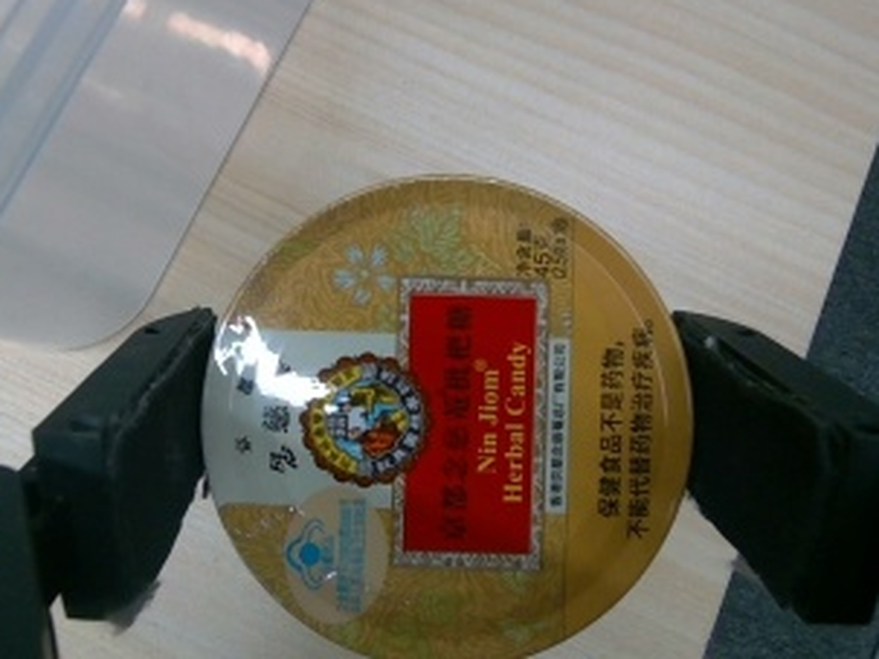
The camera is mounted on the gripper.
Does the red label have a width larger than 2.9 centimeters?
No
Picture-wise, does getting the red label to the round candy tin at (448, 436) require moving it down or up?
Down
